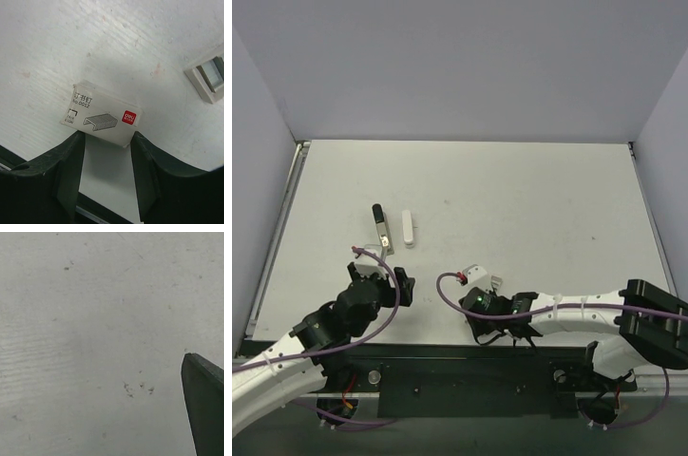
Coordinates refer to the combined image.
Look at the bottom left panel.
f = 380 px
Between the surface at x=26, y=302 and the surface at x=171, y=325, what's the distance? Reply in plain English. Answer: Just about 10.9 cm.
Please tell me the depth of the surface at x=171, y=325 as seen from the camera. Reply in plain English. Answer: The depth is 29.1 cm.
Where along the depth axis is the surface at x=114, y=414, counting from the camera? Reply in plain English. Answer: Maybe 26.6 cm.
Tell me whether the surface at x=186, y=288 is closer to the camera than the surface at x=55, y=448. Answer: no
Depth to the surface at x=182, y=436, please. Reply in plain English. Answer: Its depth is about 27.5 cm.
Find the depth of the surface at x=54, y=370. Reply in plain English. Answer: Depth: 26.1 cm.
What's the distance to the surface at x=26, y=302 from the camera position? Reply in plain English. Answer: I'd estimate 26.6 cm.
